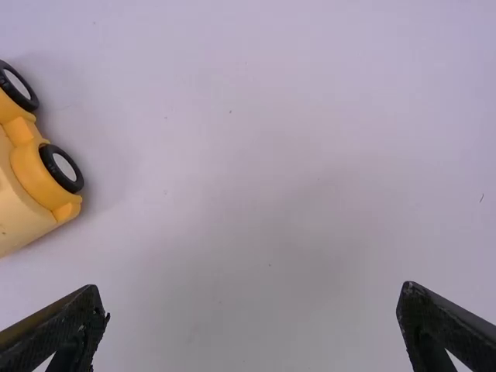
Suppose a fan blew on the yellow car from the side that faces the centre of the picture. Which way would it get pushed, left or right? -> left
Turned upside down by a half turn, would the image show the black wheel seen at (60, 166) in its left half? -> no
If someone blew on the yellow car from the side facing the middle of the photo, which way would it drift in the image, right or left? -> left
To spot the black wheel near the beginning of an edge-to-edge sweep of the photo, should the sweep begin at the left or right edge? -> left
